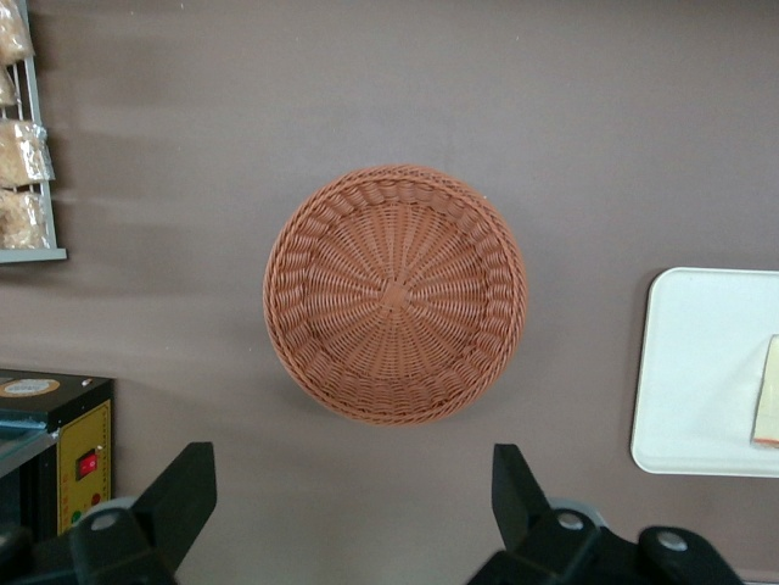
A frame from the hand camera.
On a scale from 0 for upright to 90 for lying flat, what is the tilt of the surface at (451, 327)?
88°.
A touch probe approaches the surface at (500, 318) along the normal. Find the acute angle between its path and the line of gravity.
60°.
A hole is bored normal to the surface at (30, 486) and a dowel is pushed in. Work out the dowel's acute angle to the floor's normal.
22°.
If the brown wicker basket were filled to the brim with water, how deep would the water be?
0.047m.
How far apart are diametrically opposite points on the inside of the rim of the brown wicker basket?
0.274m.
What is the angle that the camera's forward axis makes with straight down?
7°.
